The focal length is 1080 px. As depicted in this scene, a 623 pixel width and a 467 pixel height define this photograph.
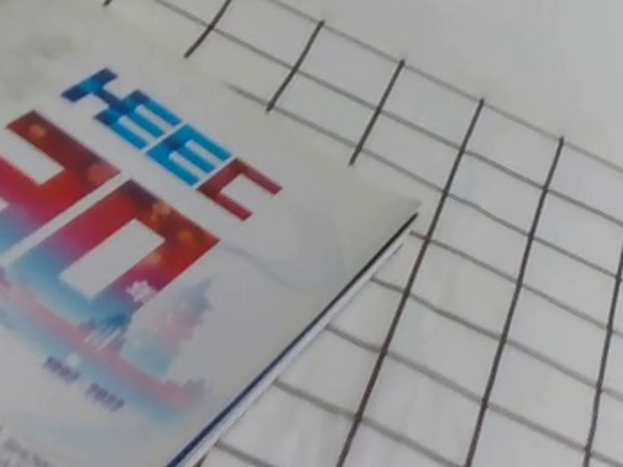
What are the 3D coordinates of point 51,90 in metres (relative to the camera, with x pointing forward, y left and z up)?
(0.491, 0.115, 0.063)

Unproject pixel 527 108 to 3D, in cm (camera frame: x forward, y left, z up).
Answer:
(60.0, -11.8, 6.8)

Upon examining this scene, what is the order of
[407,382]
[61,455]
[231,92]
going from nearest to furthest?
1. [61,455]
2. [407,382]
3. [231,92]

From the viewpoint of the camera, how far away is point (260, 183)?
0.493m

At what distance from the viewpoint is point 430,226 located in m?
0.521

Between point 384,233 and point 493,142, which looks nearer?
point 384,233

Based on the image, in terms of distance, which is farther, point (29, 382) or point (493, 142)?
point (493, 142)

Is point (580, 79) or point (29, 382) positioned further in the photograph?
point (580, 79)

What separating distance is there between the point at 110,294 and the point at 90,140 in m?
0.087

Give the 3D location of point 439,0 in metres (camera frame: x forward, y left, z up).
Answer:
(0.579, -0.067, 0.121)

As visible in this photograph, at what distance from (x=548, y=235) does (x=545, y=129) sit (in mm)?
84

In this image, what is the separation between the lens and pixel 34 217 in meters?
0.437

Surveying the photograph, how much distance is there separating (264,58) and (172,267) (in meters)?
0.170

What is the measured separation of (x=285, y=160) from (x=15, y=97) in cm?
12.1

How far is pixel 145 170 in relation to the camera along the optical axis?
0.476 meters

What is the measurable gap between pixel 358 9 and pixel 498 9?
0.076 m

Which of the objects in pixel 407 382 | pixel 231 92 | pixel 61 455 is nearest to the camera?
pixel 61 455

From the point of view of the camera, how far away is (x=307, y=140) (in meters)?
0.536

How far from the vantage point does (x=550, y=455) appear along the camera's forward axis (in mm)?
445

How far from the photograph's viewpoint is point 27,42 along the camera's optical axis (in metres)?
0.507

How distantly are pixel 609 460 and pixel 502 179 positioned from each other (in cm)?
16.9

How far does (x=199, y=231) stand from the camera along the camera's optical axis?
0.460m

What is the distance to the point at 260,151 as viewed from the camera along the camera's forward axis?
0.508m
